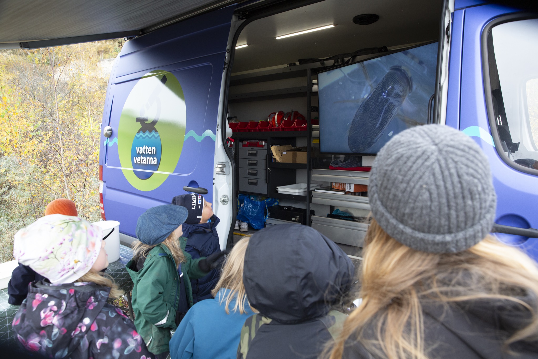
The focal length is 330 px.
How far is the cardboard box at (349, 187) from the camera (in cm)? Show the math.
Edge pixels: (331, 186), (367, 189)
True size: about 35.3 cm
Size in pixels = sqrt((367 - 331)^2 + (189 - 186)^2) = 36 px
Depth = focal length * true size / size in pixels = 330 * 35.3 / 36 = 323.6 cm
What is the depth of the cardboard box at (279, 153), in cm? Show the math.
Edge pixels: (270, 147), (292, 147)
True size: about 26.5 cm
Size in pixels = 292 - 270 = 22 px
Depth = focal length * true size / size in pixels = 330 * 26.5 / 22 = 397.5 cm
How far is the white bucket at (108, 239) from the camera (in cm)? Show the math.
Edge pixels: (99, 221), (116, 260)
True size: about 35.9 cm
Size in pixels = sqrt((116 - 99)^2 + (260 - 221)^2) = 43 px
Depth = focal length * true size / size in pixels = 330 * 35.9 / 43 = 275.5 cm
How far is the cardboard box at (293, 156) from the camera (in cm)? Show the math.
Edge pixels: (282, 155), (306, 155)
True size: about 28.3 cm
Size in pixels = 306 - 282 = 24 px
Depth = focal length * true size / size in pixels = 330 * 28.3 / 24 = 389.1 cm
